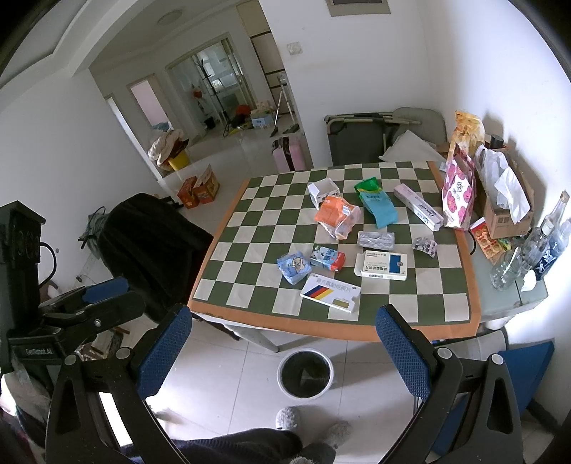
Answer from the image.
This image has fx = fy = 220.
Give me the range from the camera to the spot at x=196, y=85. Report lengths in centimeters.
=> 355.3
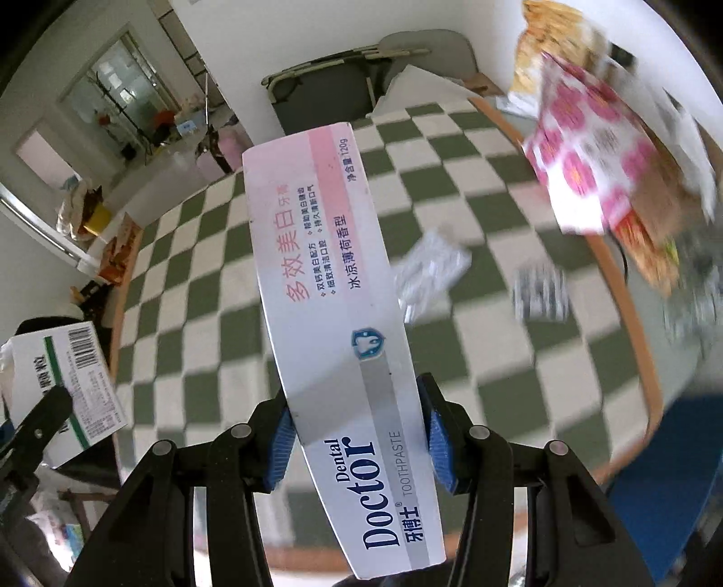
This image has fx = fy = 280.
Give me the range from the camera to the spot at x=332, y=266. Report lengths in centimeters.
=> 9.6
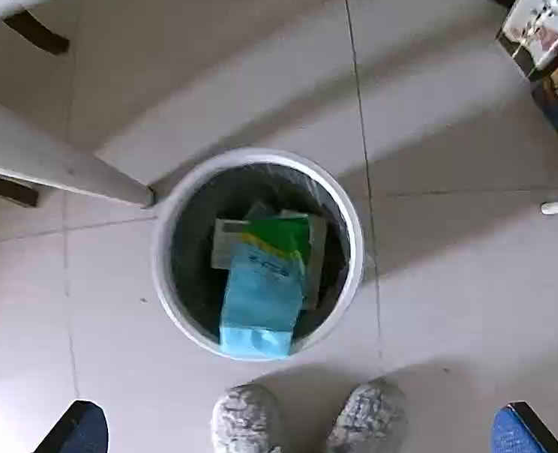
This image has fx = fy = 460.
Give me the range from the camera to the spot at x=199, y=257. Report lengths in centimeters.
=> 63.3
